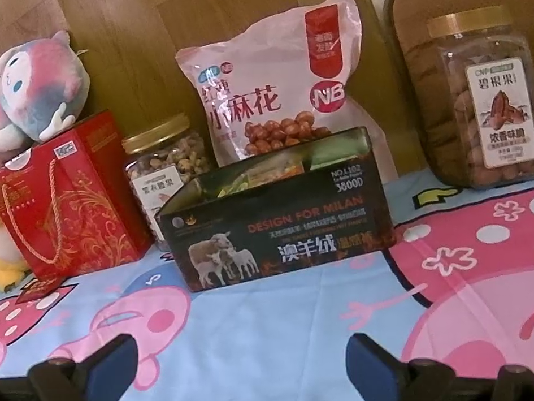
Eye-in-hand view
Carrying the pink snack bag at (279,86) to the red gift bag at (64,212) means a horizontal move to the left in the frame.
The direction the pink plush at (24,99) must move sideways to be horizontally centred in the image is right.
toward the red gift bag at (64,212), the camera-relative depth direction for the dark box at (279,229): farther
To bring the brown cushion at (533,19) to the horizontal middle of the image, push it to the left.
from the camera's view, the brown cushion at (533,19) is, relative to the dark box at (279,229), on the right.
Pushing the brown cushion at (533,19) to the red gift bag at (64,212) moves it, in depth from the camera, farther
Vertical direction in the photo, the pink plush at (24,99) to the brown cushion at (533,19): up.
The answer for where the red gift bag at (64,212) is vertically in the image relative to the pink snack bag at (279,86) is down.
